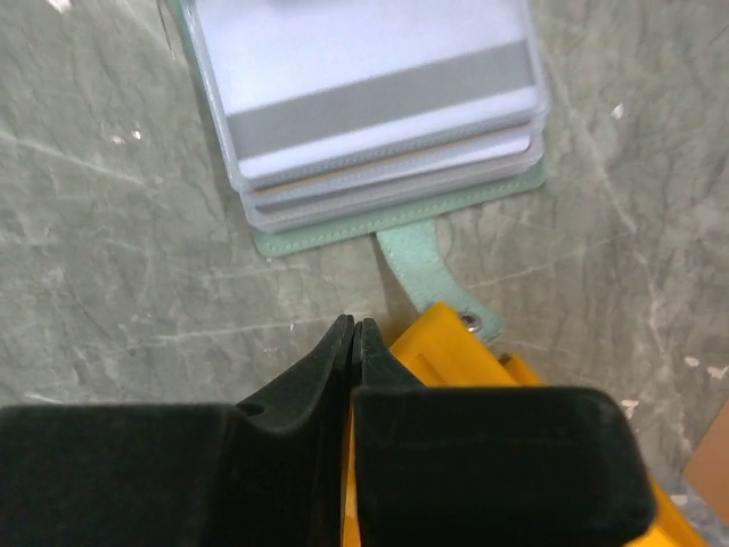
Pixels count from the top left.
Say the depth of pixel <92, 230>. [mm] 155 millimeters
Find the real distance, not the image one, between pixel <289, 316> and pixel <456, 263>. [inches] 2.6 inches
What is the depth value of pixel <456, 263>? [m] 0.170 meters
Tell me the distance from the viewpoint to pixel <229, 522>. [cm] 3.1 centimeters
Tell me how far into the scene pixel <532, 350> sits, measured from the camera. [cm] 18.7 centimeters
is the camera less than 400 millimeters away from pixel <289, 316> Yes
